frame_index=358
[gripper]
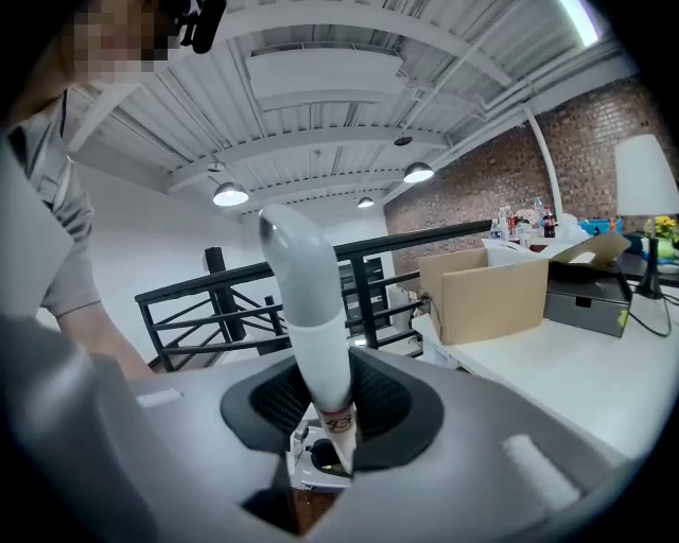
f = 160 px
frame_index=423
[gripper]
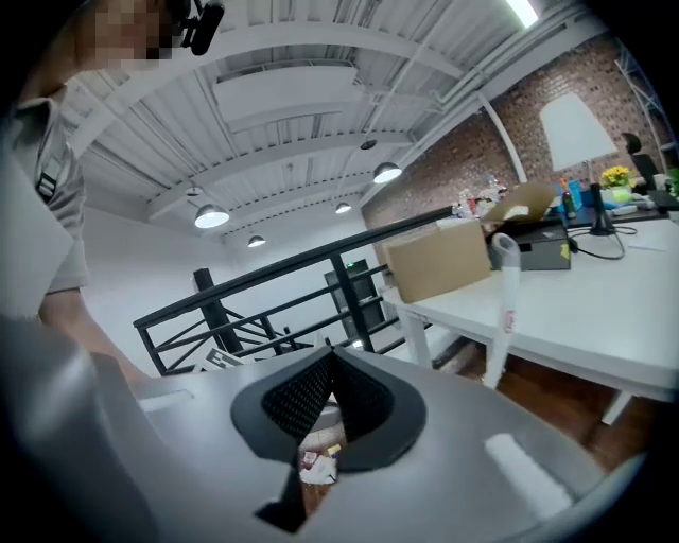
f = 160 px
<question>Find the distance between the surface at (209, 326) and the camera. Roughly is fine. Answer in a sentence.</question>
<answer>The picture puts the surface at (209, 326) at a depth of 5 feet.</answer>
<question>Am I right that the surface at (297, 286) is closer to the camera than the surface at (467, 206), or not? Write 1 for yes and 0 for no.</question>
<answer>0</answer>
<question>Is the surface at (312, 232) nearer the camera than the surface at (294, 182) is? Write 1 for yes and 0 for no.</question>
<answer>0</answer>
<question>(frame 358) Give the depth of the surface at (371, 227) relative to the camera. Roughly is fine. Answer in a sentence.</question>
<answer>The surface at (371, 227) has a depth from the camera of 21 feet.</answer>
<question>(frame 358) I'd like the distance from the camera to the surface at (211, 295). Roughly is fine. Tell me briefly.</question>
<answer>The depth of the surface at (211, 295) is 5 feet.</answer>
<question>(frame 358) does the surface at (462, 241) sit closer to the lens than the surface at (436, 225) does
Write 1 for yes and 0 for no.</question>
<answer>1</answer>
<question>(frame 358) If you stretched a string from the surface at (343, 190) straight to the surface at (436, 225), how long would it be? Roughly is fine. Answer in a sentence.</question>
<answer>Measured in 3D, the distance from the surface at (343, 190) to the surface at (436, 225) is 11 feet.</answer>
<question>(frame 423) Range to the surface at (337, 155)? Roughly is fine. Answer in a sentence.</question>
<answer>The distance between the lens and the surface at (337, 155) is 11 feet.</answer>
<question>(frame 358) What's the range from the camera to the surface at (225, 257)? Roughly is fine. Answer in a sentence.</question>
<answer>The camera is separated from the surface at (225, 257) by 13 feet.</answer>
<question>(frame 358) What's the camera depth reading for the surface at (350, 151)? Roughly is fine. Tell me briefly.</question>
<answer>The scene depth at the surface at (350, 151) is 10 feet.</answer>
